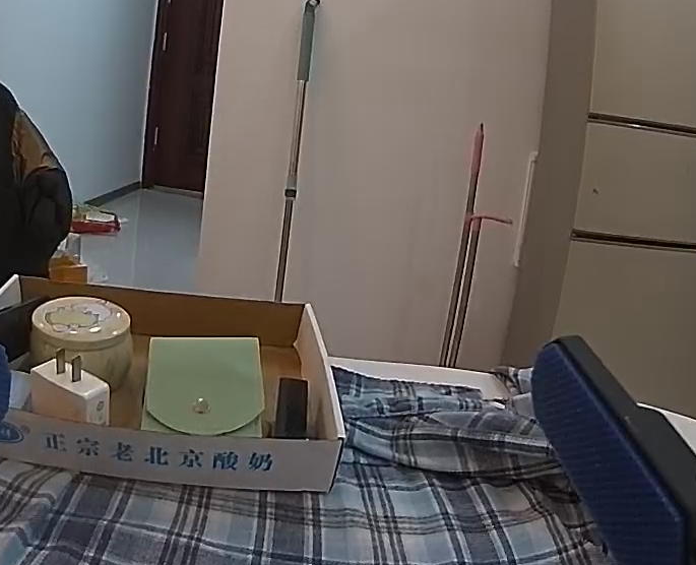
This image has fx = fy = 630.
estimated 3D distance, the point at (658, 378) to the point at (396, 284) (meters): 0.806
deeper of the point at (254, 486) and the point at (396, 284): point at (396, 284)
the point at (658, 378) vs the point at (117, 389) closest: point at (117, 389)
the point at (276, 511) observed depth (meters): 0.330
